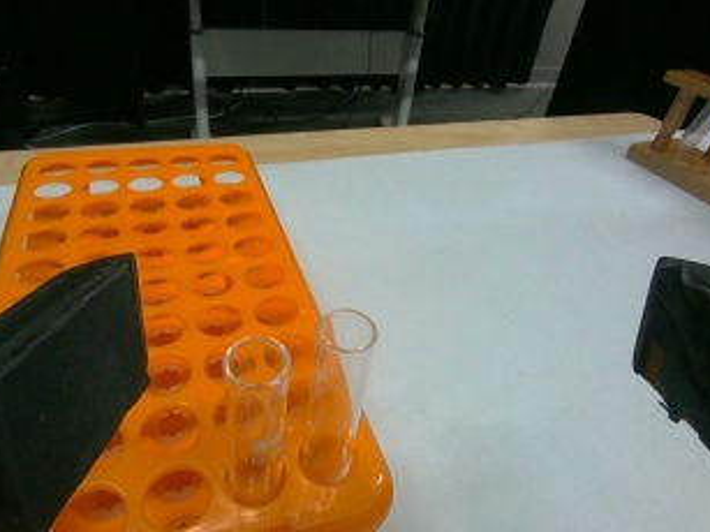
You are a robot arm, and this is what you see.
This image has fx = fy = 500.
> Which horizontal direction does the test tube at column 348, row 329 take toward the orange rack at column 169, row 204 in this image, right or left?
left
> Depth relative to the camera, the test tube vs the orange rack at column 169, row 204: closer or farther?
closer
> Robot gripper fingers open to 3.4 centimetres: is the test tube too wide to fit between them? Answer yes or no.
no
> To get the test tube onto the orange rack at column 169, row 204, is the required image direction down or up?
up
